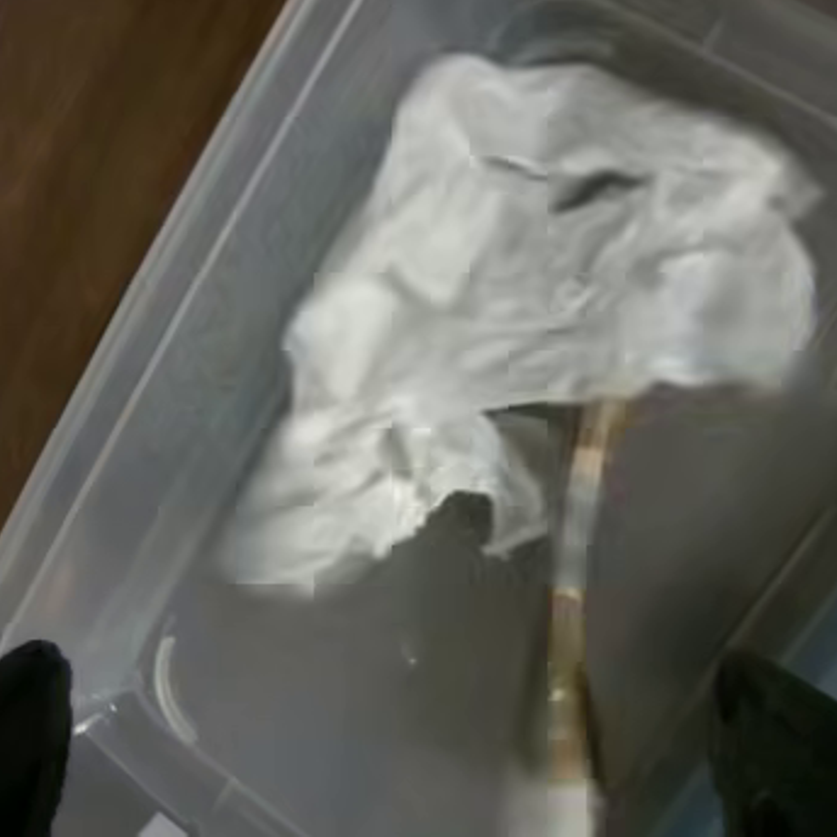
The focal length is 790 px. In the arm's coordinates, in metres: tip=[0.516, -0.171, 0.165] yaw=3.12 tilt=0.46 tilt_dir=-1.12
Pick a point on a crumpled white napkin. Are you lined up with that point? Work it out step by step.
Crumpled white napkin: at (538, 281)
Where the gripper would land: (495, 504)
Offset right in the picture ≈ 0.013 m
Offset up in the picture ≈ 0.065 m
Picture right, in the arm's axes = (cos(yaw), sin(yaw)) = (cos(3.12), sin(3.12)) = (-1.000, 0.022)
Picture up, in the arm's axes = (-sin(yaw), cos(yaw)) = (-0.022, -1.000)
Move = offset right × picture right + offset up × picture up = 0.013 × (-1.000, 0.022) + 0.065 × (-0.022, -1.000) = (-0.014, -0.065) m
Goal = tip + move = (0.516, -0.171) + (-0.014, -0.065) = (0.502, -0.236) m
Distance to move = √((-0.014)² + (-0.065)²) = 0.066 m
Lined up (within 0.02 m)? 0.066 ≥ 0.02, so no
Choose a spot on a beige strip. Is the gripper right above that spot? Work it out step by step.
Beige strip: at (575, 597)
Where the gripper would land: (495, 504)
Offset right in the picture ≈ 0.024 m
Offset up in the picture ≈ -0.028 m
Picture right, in the arm's axes = (cos(yaw), sin(yaw)) = (cos(3.12), sin(3.12)) = (-1.000, 0.022)
Picture up, in the arm's axes = (-sin(yaw), cos(yaw)) = (-0.022, -1.000)
Move = offset right × picture right + offset up × picture up = 0.024 × (-1.000, 0.022) + (-0.028) × (-0.022, -1.000) = (-0.023, 0.029) m
Goal = tip + move = (0.516, -0.171) + (-0.023, 0.029) = (0.493, -0.142) m
Distance to move = √((-0.023)² + 0.029²) = 0.037 m
Lined up (within 0.02 m)? 0.037 ≥ 0.02, so no
